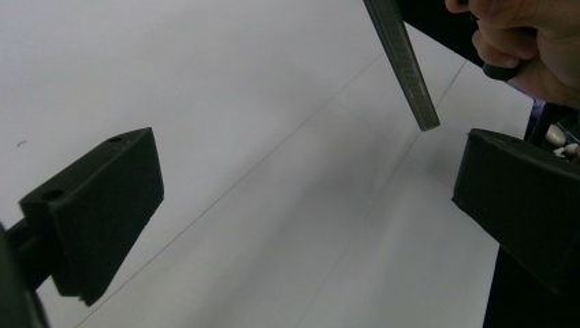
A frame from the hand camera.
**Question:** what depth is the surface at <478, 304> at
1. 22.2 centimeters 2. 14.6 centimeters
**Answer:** 1. 22.2 centimeters

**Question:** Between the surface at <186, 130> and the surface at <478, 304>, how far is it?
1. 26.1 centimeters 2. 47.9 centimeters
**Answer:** 1. 26.1 centimeters

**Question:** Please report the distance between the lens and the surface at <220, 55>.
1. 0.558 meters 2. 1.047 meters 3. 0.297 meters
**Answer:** 3. 0.297 meters

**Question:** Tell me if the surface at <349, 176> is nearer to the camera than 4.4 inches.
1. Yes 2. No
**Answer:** 2. No

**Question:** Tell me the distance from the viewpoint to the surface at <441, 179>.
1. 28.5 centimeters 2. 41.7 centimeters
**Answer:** 1. 28.5 centimeters

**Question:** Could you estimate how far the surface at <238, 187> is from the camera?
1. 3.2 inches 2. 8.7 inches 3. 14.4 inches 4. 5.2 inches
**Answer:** 2. 8.7 inches

